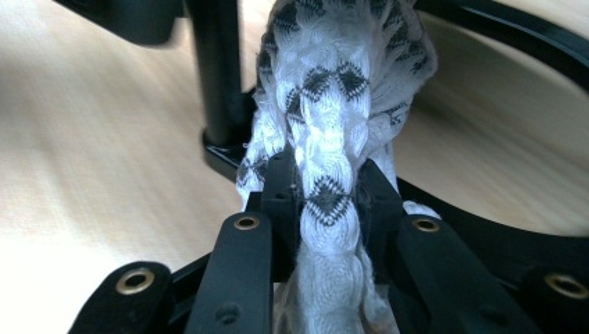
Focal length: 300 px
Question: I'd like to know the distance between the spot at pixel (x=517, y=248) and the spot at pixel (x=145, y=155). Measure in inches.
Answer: roughly 6.2 inches

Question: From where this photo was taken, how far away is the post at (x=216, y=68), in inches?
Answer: roughly 3.7 inches

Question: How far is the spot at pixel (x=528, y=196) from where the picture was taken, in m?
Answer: roughly 0.144 metres

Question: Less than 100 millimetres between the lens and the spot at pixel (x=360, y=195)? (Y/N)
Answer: Y

